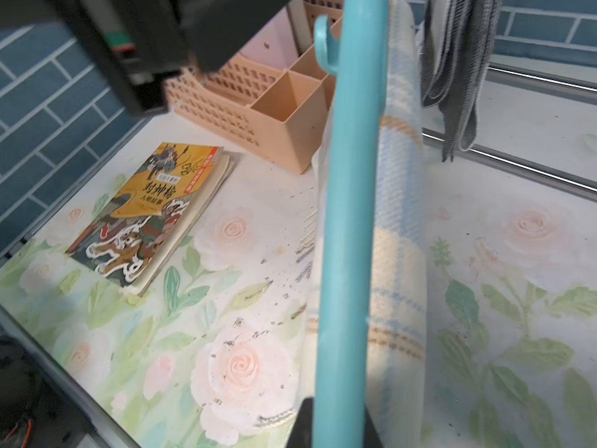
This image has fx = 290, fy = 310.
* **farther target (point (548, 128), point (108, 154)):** Point (108, 154).
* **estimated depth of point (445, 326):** 291mm.
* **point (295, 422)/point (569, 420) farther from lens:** Point (569, 420).
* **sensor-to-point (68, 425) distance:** 331mm.
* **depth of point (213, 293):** 380mm.
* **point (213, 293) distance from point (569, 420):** 382mm.
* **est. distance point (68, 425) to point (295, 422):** 383mm.
